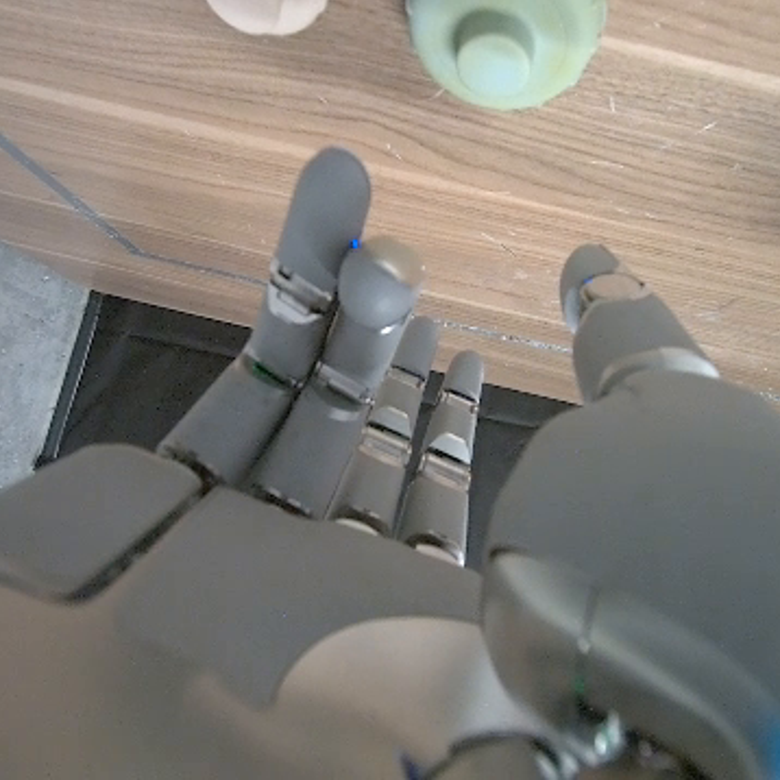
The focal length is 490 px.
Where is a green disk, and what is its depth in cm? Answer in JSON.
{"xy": [506, 40], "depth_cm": 15.0}
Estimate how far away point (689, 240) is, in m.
0.277
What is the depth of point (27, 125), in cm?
32.3
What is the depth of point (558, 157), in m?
0.235
